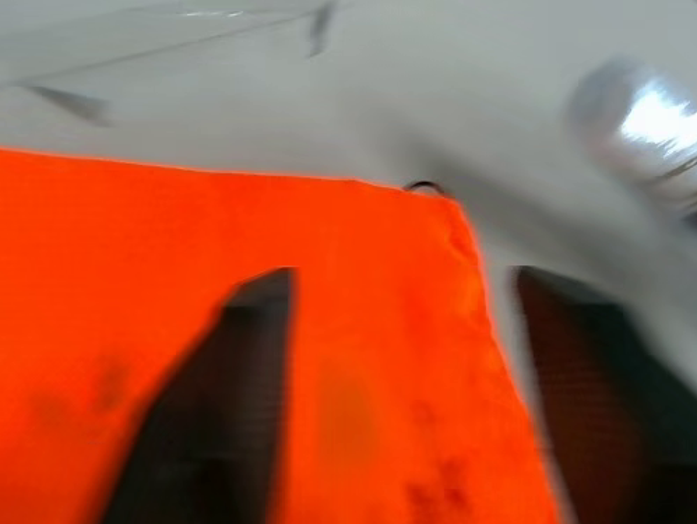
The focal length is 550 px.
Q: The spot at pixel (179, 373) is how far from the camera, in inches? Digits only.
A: 2.9
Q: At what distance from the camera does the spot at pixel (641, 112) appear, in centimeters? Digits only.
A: 20.4
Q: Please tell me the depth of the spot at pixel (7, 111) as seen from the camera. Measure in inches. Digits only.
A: 7.3
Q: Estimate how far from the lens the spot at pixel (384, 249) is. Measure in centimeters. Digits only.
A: 19.7
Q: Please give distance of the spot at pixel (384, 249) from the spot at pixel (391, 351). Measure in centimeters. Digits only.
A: 4.0
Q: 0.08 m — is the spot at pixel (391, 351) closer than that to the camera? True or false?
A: false
